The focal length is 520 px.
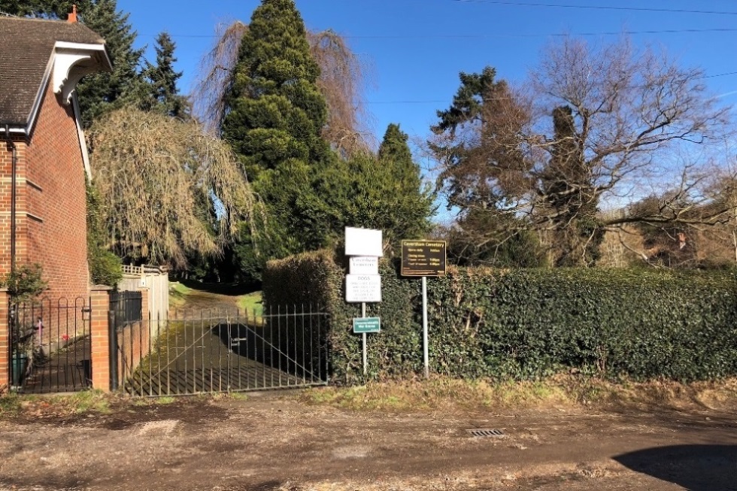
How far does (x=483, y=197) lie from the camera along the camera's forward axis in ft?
72.7

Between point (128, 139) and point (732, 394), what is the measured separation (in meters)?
20.7

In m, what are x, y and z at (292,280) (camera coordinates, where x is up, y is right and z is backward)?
(-0.75, -1.61, -10.98)

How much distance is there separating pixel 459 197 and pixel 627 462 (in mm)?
18656

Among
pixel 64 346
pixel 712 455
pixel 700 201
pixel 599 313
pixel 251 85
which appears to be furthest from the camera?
pixel 251 85

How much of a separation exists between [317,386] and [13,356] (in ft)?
14.4

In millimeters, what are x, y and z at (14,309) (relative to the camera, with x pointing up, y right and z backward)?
(-924, -5114, -7449)

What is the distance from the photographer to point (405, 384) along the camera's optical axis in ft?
26.5

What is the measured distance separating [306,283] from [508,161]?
12.7m

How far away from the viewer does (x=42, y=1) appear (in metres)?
20.9

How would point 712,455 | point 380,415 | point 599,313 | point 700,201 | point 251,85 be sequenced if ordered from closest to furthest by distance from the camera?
1. point 712,455
2. point 380,415
3. point 599,313
4. point 700,201
5. point 251,85

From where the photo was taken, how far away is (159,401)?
284 inches

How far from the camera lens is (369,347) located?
26.6 ft

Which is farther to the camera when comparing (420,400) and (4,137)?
(4,137)

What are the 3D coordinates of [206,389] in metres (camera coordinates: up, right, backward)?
(-2.21, -2.48, -7.88)

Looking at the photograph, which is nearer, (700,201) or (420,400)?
(420,400)

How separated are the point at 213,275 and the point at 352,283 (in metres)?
32.2

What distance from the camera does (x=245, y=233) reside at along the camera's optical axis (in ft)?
90.2

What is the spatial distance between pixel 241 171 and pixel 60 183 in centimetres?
1415

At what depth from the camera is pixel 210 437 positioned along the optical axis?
5.85 meters

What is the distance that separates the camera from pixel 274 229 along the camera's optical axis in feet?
85.6

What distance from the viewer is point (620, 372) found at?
8.62m

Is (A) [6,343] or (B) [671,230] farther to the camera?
(B) [671,230]
